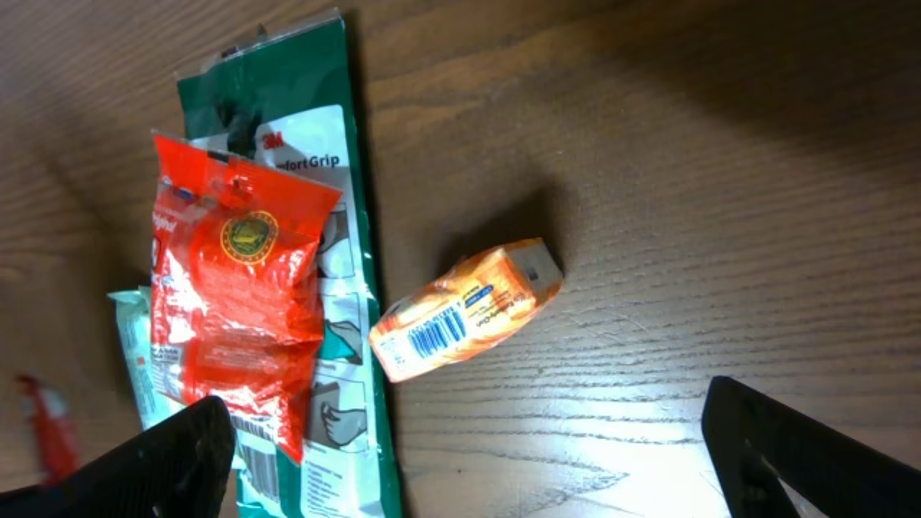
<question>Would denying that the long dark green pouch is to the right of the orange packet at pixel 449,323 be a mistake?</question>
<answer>no</answer>
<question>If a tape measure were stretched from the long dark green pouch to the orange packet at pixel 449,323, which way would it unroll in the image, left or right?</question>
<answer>right</answer>
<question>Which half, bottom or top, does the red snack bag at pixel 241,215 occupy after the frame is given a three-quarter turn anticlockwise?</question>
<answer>top</answer>
